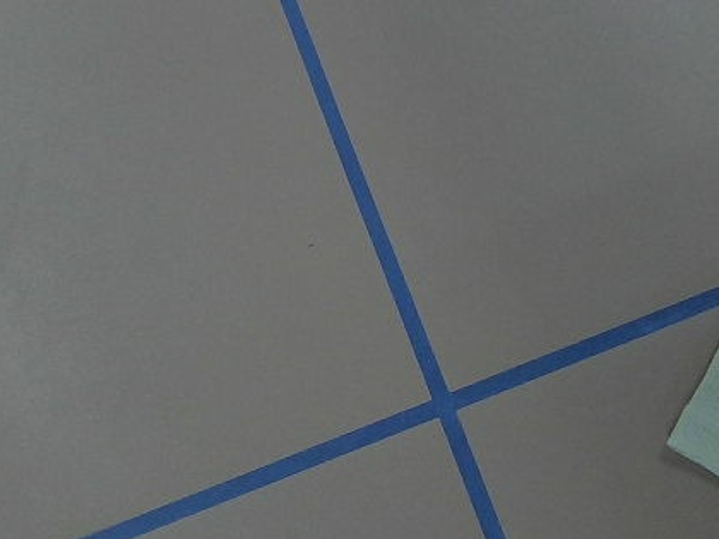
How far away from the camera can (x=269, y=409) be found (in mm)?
451

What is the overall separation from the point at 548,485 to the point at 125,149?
1.047ft

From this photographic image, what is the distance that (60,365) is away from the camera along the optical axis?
18.65 inches

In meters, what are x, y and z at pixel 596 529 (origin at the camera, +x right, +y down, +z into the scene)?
(0.123, 0.135, 0.413)

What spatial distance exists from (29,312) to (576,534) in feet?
1.097

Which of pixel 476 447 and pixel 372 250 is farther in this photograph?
pixel 372 250

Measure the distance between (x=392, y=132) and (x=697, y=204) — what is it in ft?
0.598

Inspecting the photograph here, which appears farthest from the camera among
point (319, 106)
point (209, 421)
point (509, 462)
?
point (319, 106)

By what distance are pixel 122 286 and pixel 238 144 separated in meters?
0.109

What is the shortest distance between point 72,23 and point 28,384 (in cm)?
23.4

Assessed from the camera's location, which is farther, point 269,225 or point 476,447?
point 269,225

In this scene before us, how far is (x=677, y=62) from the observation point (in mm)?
465

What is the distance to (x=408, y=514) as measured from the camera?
42.8cm

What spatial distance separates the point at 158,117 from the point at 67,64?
7.5 centimetres

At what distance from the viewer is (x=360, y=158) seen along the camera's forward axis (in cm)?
47.8

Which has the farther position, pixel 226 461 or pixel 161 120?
pixel 161 120

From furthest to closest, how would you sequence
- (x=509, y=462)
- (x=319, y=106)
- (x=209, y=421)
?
(x=319, y=106)
(x=209, y=421)
(x=509, y=462)

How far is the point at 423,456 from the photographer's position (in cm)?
43.4

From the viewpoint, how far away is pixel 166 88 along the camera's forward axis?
0.507 meters

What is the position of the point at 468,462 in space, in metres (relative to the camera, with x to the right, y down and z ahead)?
(0.059, 0.104, 0.430)

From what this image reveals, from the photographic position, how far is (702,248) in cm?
43.8

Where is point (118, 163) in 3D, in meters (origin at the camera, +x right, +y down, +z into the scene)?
(-0.148, -0.066, 0.499)

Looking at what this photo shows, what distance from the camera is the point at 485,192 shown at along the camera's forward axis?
46.3cm
